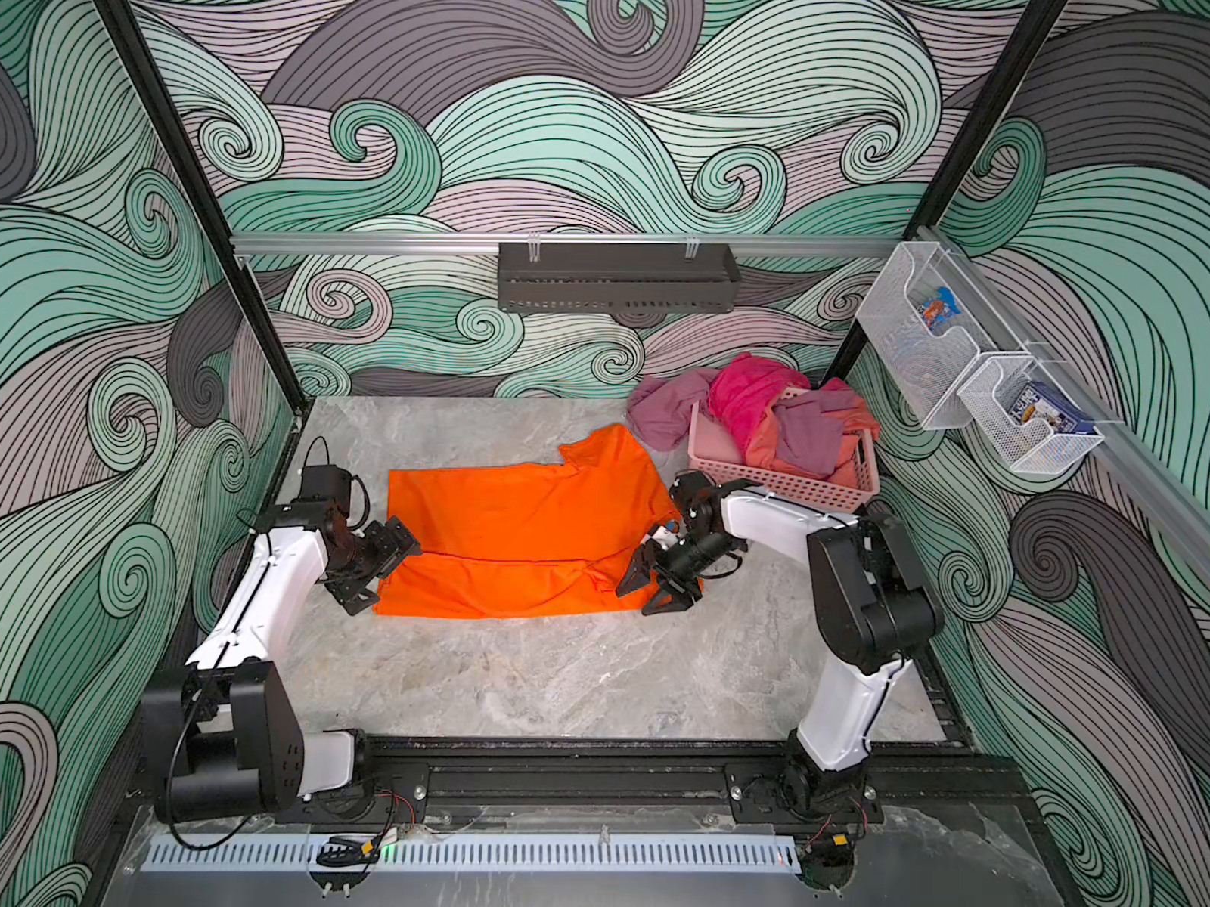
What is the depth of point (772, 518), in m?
0.626
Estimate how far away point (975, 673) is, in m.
0.844
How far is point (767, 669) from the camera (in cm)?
86.3
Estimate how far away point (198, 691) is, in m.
0.441
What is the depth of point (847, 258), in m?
1.011
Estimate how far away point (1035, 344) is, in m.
0.725
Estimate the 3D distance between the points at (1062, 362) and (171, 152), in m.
1.281
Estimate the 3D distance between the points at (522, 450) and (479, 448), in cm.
9.2
